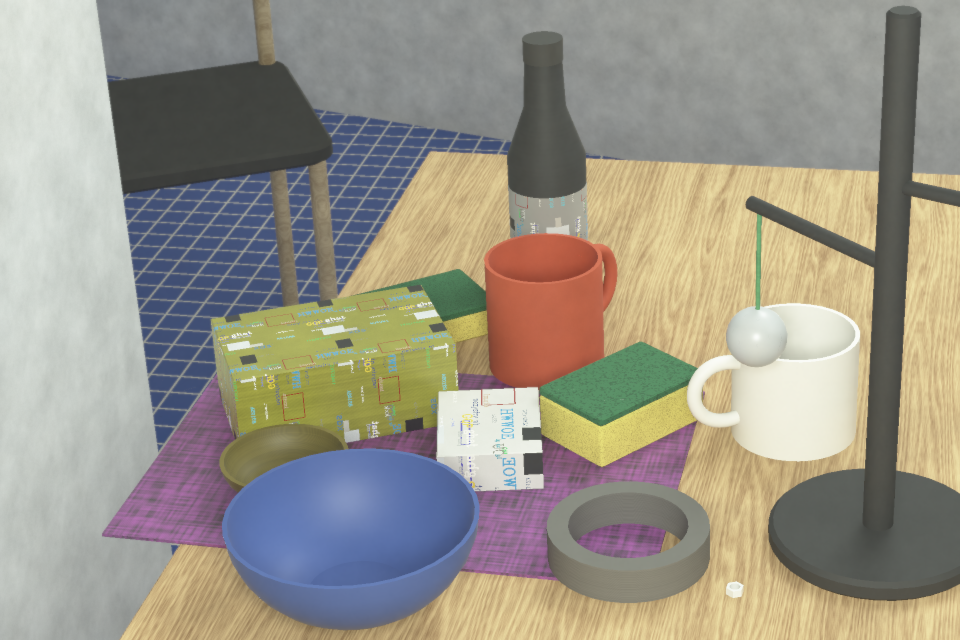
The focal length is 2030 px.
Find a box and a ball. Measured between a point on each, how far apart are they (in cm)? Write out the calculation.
Box: pixel (337, 365), depth ≈ 141.2 cm
Ball: pixel (756, 336), depth ≈ 130.9 cm
Offset across the image ≈ 27.8 cm
Depth offset = 141.2 - 130.9 = 10.3 cm
Straight-line distance = √(offset across the image² + depth offset²) = √(27.8² + 10.3²) = 29.6 cm
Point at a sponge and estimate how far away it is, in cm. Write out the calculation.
Pixel: (617, 403)
Opposite edges: (547, 437), (697, 368)
Size in the image = √((697 - 547)² + (437 - 368)²) = 165 px
Physical size ≈ 11.6 cm
Depth = focal length × physical size / size in the image = 2030 × 11.6 / 165 = 142.7 cm
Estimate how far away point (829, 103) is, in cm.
385.0
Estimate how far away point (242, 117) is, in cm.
316.3
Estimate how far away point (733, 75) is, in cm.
392.3
